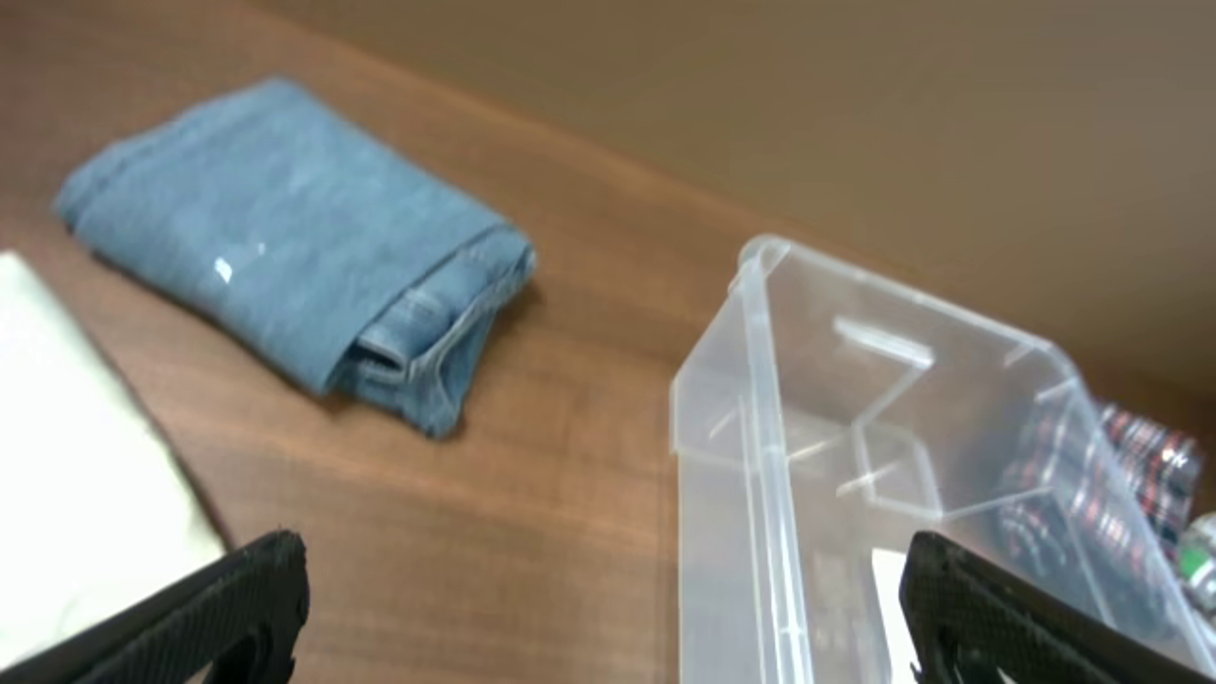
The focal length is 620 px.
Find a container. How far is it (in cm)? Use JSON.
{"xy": [884, 418], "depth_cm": 50.7}
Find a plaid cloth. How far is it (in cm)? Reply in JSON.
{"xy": [1061, 523], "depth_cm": 39.8}
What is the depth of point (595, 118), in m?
0.58
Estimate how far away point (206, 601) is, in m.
0.07
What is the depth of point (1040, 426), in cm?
43.2
